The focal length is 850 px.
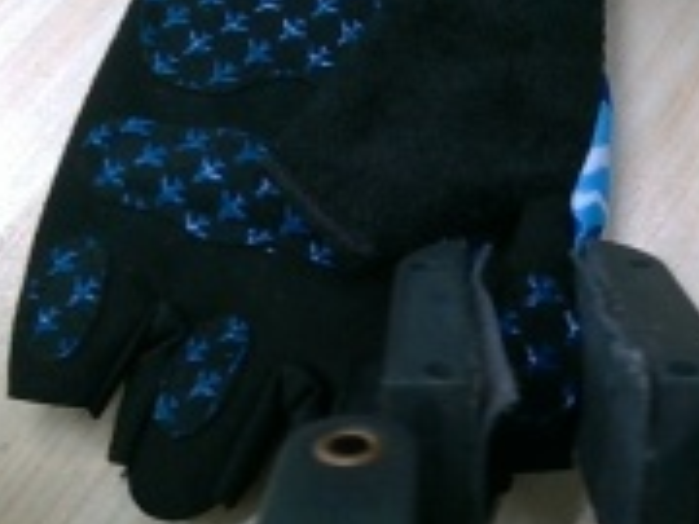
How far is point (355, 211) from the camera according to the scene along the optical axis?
0.10 meters

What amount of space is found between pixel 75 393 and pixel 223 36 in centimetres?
5.8

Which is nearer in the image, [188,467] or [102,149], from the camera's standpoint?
[188,467]

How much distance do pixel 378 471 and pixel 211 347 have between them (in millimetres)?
46

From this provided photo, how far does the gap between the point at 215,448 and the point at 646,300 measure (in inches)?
2.02

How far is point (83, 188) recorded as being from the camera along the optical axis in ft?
0.41

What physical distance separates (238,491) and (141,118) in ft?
0.19

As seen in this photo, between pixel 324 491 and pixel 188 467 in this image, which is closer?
pixel 324 491

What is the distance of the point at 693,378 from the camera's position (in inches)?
2.61

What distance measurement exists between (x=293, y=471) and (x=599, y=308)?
3.6 centimetres

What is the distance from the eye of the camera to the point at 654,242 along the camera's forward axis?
11.5cm

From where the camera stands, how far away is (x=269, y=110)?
12.3 cm

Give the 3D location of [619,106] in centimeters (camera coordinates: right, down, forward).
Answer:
(4.1, -2.4, 12.5)

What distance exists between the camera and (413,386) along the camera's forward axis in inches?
2.73

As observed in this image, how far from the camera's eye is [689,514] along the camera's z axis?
69 millimetres

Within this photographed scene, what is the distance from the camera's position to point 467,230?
9.9 cm

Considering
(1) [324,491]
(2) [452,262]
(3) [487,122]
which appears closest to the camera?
(1) [324,491]

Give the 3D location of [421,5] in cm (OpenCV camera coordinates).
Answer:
(1.0, -3.5, 11.5)

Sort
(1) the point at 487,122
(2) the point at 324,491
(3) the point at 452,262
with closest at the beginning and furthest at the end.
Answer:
(2) the point at 324,491, (3) the point at 452,262, (1) the point at 487,122

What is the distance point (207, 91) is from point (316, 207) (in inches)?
1.57

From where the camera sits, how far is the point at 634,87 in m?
0.12

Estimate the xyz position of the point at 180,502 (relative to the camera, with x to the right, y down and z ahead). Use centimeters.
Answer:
(-1.9, 2.8, 10.1)
